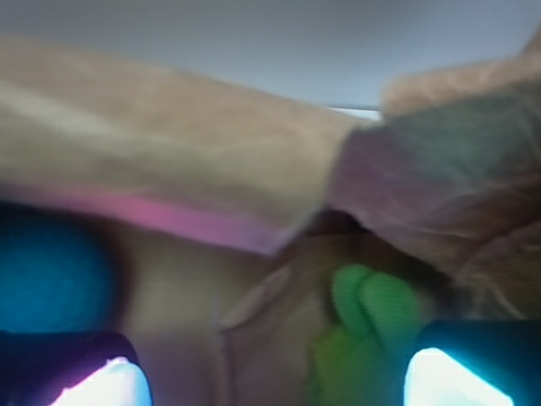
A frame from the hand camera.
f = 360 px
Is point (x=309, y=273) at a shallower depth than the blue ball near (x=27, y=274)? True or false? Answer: False.
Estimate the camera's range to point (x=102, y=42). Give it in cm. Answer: Looks like 12.7 cm.
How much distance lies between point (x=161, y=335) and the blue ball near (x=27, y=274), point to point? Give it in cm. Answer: Around 4.8 cm.
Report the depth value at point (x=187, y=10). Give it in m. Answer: I'd say 0.136 m.
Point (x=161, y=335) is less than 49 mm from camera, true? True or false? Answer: False.
